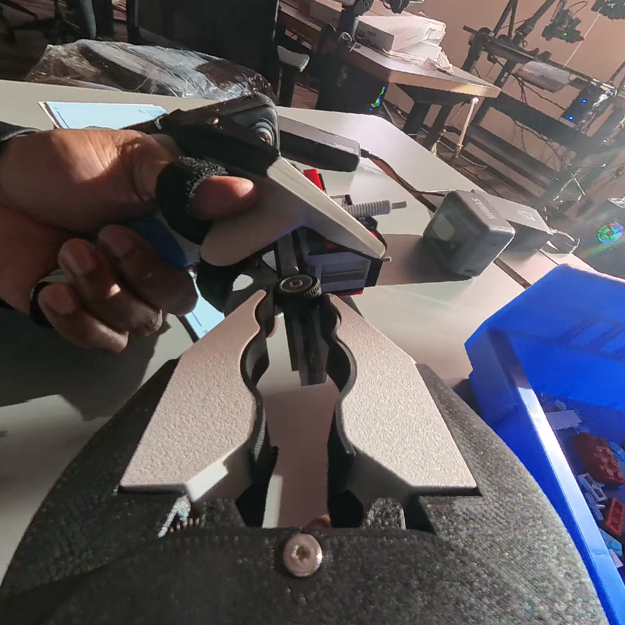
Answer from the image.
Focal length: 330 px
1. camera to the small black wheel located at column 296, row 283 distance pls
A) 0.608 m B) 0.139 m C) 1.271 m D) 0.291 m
B) 0.139 m
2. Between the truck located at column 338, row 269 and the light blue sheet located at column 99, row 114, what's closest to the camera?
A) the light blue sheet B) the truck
B) the truck
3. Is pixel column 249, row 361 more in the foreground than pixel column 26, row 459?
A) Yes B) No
A) Yes
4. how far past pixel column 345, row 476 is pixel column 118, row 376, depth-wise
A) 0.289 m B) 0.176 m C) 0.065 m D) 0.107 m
D) 0.107 m
